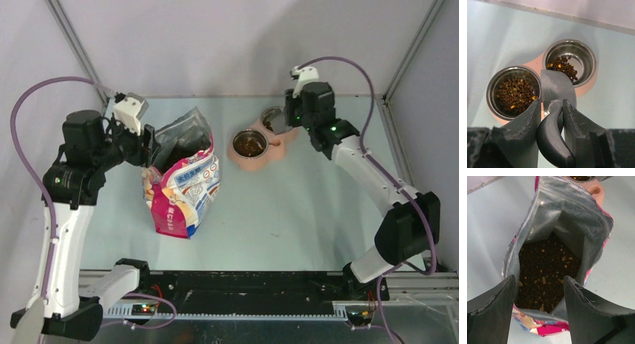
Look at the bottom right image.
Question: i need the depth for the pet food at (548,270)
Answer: Roughly 419 millimeters

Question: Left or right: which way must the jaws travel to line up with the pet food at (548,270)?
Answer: Right

